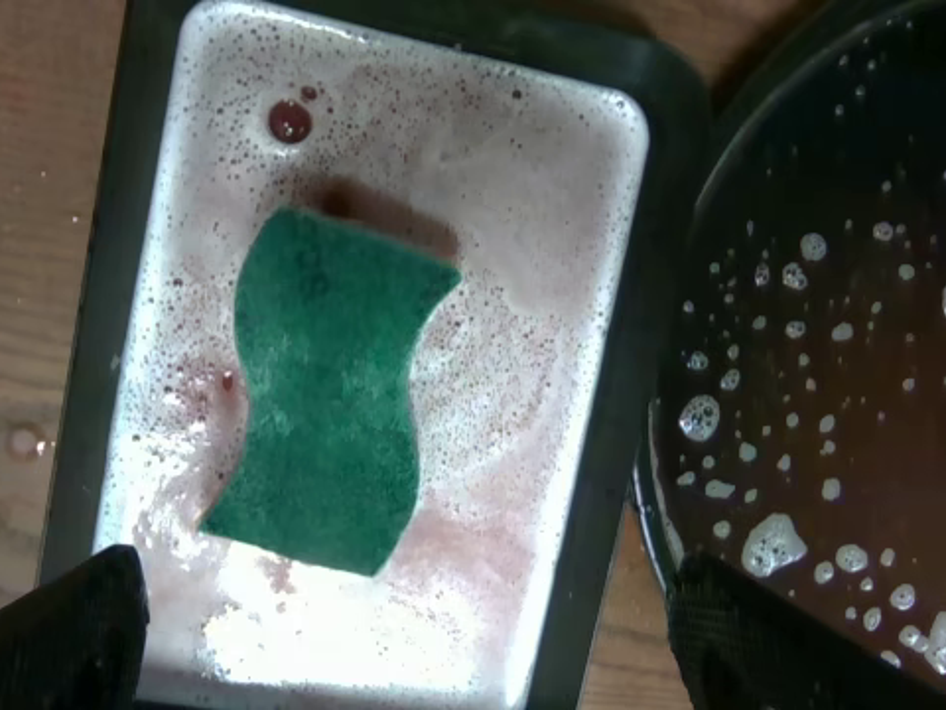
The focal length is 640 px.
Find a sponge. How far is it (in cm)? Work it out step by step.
Location: (339, 292)
Opposite edges: (294, 559), (358, 228)
Apparent size = √((358 − 294)² + (559 − 228)²) = 337 px
Real size ≈ 11.4 cm
Distance = focal length × real size ÷ apparent size = 640 × 11.4 ÷ 337 = 21.6 cm
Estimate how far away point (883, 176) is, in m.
0.25
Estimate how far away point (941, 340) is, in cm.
26.4
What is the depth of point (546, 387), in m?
0.25
